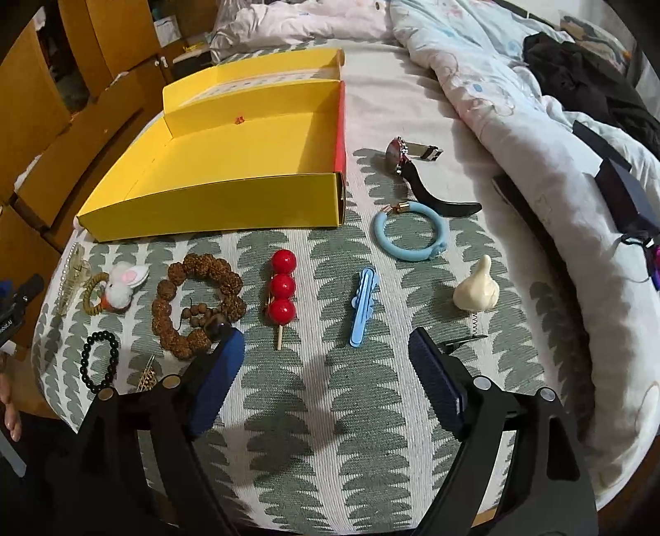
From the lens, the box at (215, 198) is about 18.8 centimetres away.
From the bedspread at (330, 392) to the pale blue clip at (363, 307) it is 6.3 centimetres.
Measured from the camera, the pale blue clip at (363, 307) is 17.4 centimetres away.
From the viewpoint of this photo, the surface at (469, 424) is 5.7 centimetres away.
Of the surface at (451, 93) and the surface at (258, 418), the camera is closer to the surface at (258, 418).
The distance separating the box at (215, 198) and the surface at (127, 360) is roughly 17.8 centimetres.
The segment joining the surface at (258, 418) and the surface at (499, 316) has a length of 20.1 centimetres.
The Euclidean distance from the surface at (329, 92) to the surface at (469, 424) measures 40.7 centimetres.
